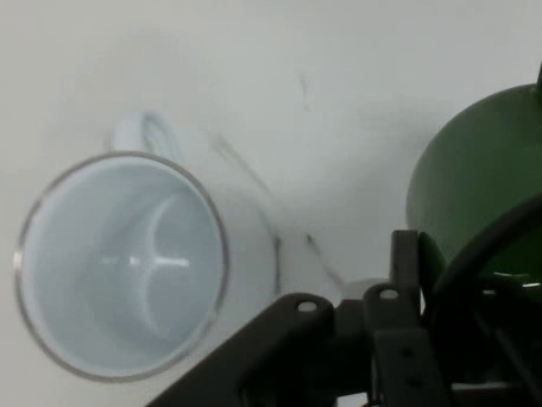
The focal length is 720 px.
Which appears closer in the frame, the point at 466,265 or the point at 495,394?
the point at 495,394

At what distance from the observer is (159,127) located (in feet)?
1.241

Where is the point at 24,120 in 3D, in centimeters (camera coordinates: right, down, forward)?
(-13.3, -4.5, 39.8)

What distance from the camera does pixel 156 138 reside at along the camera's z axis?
0.380 m

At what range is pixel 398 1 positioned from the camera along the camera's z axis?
0.351 m

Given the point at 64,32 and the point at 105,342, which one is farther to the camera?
the point at 64,32

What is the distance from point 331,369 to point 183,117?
0.251 metres

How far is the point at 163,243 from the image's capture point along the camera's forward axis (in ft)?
1.195

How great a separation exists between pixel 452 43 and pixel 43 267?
0.211m

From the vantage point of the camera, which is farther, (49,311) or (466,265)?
(49,311)

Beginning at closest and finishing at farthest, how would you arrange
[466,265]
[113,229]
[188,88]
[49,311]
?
[466,265], [49,311], [113,229], [188,88]

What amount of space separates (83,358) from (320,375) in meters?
0.174

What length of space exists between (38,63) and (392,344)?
320 millimetres

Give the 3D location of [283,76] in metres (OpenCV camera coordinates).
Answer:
(0.006, -0.065, 0.364)

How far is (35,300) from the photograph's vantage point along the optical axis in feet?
0.956

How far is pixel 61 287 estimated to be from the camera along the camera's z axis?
12.16 inches

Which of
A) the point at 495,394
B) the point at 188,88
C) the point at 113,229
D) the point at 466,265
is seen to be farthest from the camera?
the point at 188,88

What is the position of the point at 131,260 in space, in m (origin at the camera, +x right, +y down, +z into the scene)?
(-0.068, 0.028, 0.358)

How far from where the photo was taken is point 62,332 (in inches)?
11.74

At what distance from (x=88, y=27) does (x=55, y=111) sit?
0.049 metres

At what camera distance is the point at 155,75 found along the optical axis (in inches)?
15.15

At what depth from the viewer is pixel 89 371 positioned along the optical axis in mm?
291
